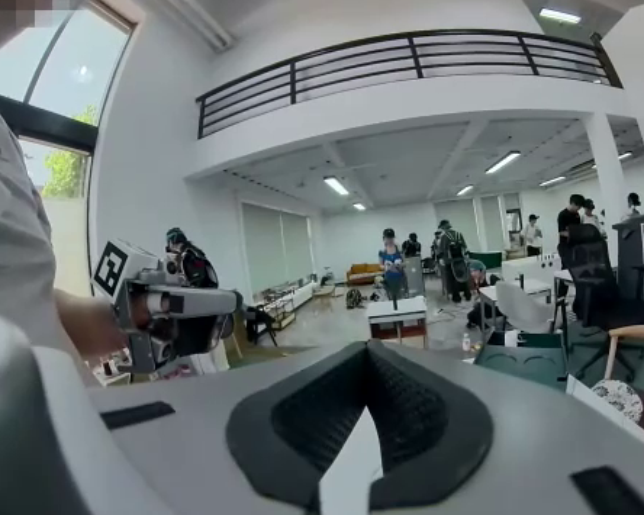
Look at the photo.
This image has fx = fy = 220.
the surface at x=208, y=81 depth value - 2.864 m.
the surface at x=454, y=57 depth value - 1.641 m.
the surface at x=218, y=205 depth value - 3.396 m.
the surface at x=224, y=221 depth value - 3.513 m.
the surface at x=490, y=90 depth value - 1.419 m.
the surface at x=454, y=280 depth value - 3.945 m.
